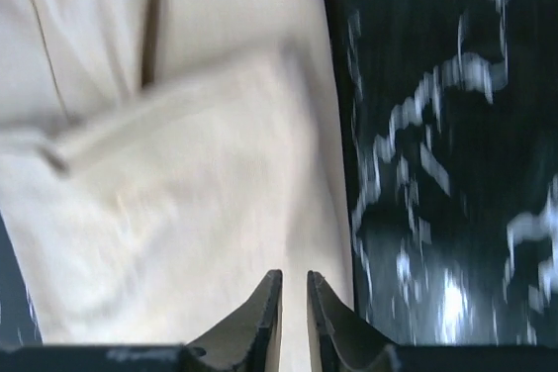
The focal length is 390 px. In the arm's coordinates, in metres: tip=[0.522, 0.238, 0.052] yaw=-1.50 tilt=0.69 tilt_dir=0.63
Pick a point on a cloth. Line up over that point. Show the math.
Cloth: pixel (189, 192)
Spot straight below the gripper: (321, 253)
Error right in the image ≈ -0.067 m
Error up in the image ≈ 0.024 m
Image right, in the arm's axes = (cos(yaw), sin(yaw)) = (cos(-1.50), sin(-1.50)) = (0.071, -0.997)
Image up, in the arm's axes = (-sin(yaw), cos(yaw)) = (0.997, 0.071)
Move = error right × image right + error up × image up = -0.067 × (0.071, -0.997) + 0.024 × (0.997, 0.071) = (0.019, 0.069) m
New position = tip + move = (0.522, 0.238) + (0.019, 0.069) = (0.541, 0.307) m
Length of the move = √(0.019² + 0.069²) = 0.072 m
Lined up to begin with (within 0.02 m)? 0.072 ≥ 0.02, so no
